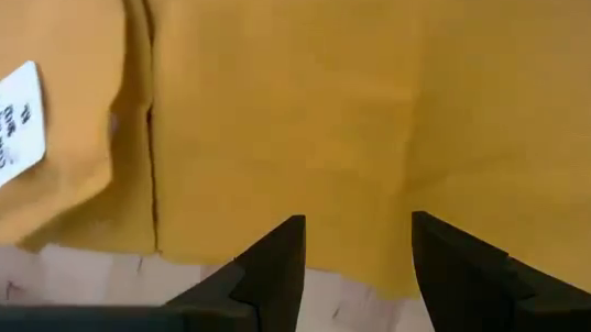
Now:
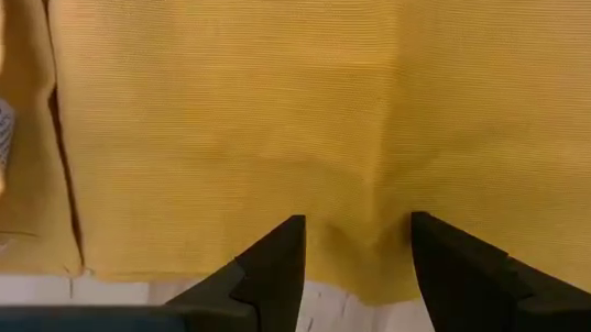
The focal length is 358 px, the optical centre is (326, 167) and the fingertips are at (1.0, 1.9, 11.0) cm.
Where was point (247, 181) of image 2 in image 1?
[294, 185]
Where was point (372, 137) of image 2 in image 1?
[397, 155]
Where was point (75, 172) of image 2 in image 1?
[159, 170]
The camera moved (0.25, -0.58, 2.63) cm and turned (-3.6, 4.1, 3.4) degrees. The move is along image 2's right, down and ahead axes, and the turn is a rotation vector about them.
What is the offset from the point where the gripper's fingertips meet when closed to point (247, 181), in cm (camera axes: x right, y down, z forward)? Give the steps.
Same point in image 1: (294, 185)
Lens distortion: small
With the camera's turn undone = (294, 185) rotated by (3.6, -4.1, -3.4) degrees = (269, 165)
Parallax in x = 269 - 247 = 22 px
Pixels from centre = 269 - 326 = -57 px
Depth = (focal length · move right - pixels from centre · move ahead) / parallax = (358 · 0.25 - (-57) · 2.63) / 22 = (89.5 - (-149.91)) / 22 = 239.41 / 22 = 10.9 cm
Right of the camera = (x - centre x) · depth / focal length = (247 - 326) · 10.9 / 358 = -2.4 cm
Down from the camera = (y - centre y) · depth / focal length = (181 - 167) · 10.9 / 358 = 0.4 cm
From the fingertips = (right, down, depth) - fingertips = (-2.4, 0.4, 10.9) - (1.0, 1.9, 11.0) = (-3.4, -1.5, -0.1) cm
Would the fingertips close on that exact spot? maybe
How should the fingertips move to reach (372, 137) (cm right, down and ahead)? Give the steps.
Same point in image 1: (397, 155)
Lens distortion: small
With the camera's turn undone = (397, 155) rotated by (3.6, -4.1, -3.4) degrees = (369, 129)
Parallax in y = 129 - 137 = -8 px, too small to triangulate
Estimated depth ≈ 11.0 cm
Right of the camera = (x - centre x) · depth / focal length = (372 - 326) · 11.0 / 358 = 1.4 cm
Down from the camera = (y - centre y) · depth / focal length = (137 - 167) · 11.0 / 358 = -0.9 cm
From the fingertips = (right, down, depth) - fingertips = (1.4, -0.9, 11.0) - (1.0, 1.9, 11.0) = (0.4, -2.8, 0.0) cm
Would the fingertips close on that exact spot? no
